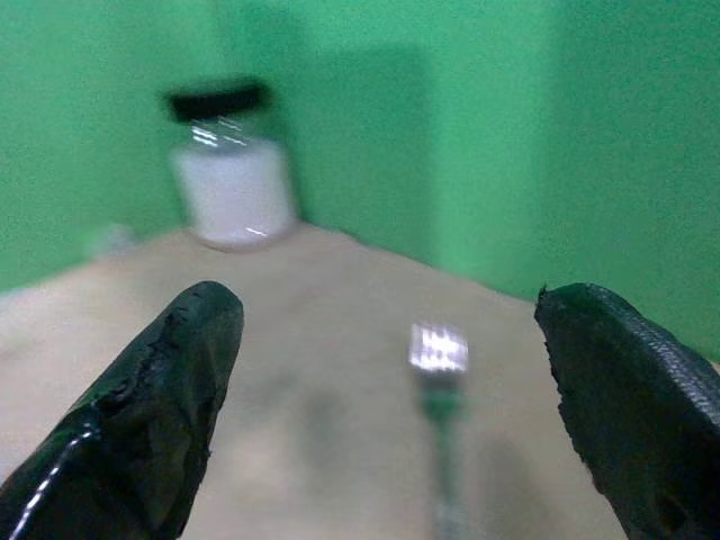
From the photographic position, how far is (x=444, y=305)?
1.141 ft

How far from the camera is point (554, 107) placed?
0.26 meters

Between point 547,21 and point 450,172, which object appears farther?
point 450,172

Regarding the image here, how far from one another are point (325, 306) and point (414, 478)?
16.7 cm

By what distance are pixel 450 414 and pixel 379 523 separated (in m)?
0.07

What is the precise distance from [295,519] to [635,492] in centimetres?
18.5

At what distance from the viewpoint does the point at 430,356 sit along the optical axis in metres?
0.30

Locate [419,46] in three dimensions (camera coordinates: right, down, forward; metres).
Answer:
(0.040, -0.148, 0.309)

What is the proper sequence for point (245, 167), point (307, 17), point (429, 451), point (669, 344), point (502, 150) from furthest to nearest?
1. point (245, 167)
2. point (307, 17)
3. point (502, 150)
4. point (429, 451)
5. point (669, 344)

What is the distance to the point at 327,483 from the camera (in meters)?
0.23

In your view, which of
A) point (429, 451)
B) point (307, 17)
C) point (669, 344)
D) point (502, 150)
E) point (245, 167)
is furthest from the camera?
point (245, 167)

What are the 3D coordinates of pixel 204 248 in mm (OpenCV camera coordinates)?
(-161, -17, 472)

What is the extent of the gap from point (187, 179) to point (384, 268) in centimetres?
21.2

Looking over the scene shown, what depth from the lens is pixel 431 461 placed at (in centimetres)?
23.1

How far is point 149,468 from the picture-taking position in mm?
64

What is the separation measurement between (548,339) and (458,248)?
26.7 centimetres

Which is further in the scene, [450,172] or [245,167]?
[245,167]

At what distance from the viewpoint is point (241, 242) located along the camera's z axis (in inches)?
17.96

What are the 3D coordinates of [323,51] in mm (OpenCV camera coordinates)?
(-30, -177, 379)

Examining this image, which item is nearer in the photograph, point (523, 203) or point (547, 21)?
point (547, 21)

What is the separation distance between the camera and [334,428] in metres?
0.26

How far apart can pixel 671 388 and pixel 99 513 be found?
0.08 metres

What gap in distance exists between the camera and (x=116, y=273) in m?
0.45
